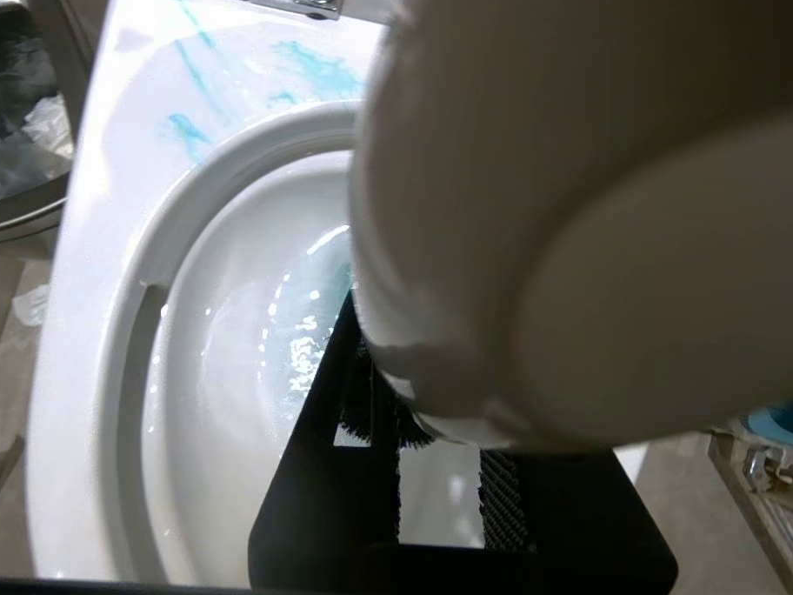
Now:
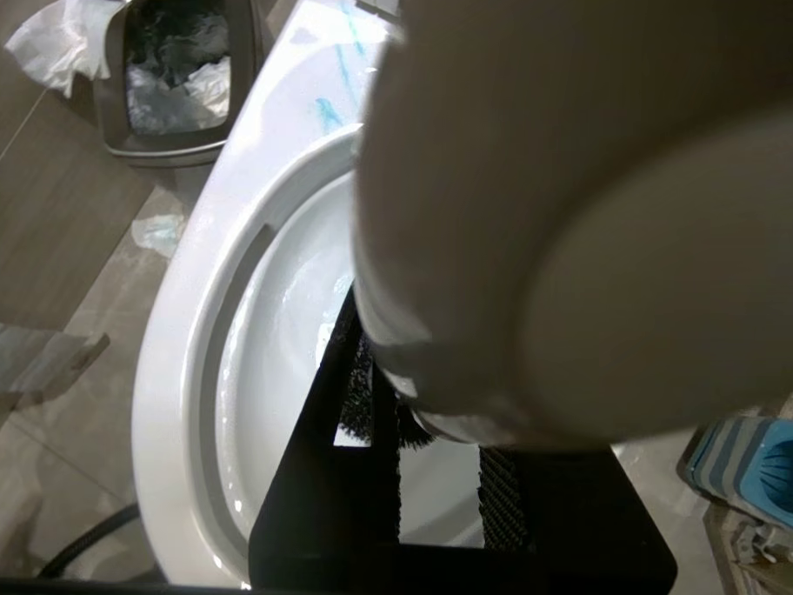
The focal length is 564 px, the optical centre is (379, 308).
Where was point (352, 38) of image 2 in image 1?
[194, 29]
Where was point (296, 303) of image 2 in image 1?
[217, 362]
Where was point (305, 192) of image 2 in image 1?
[190, 233]
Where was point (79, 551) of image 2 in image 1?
out of view
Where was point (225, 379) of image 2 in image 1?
[153, 485]
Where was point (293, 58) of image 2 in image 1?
[126, 69]
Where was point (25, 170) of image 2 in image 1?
out of view
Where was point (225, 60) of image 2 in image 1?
[60, 89]
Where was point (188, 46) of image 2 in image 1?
[12, 82]
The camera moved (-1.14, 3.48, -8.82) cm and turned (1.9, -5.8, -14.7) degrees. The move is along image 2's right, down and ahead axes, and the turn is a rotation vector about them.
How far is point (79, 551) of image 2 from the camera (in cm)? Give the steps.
Match in image 1: out of view, so can't triangulate
Estimated depth ≈ 82.2 cm
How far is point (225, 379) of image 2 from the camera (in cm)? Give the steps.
Match in image 1: (153, 485)
Lens distortion: small
Without the rotation = (153, 485) rotated by (-1.9, 5.8, 14.7) degrees = (176, 444)
Disparity in y = 444 - 379 = 65 px
Pixels from centre = 444 - 308 = 136 px
Depth = (focal length × move down - pixels from centre × move ahead) / disparity = (564 × 3.48 - 136 × (-8.82)) / 65 = (1962.72 - (-1199.52)) / 65 = 3162.24 / 65 = 48.6 cm
